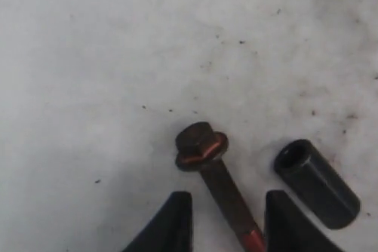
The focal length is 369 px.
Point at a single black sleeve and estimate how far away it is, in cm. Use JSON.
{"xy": [316, 185], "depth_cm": 13.5}
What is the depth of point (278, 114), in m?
0.140
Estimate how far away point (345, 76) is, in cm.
14.0
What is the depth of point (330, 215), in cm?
14.0
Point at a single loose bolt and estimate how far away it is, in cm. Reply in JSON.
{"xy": [215, 170], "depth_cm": 13.0}
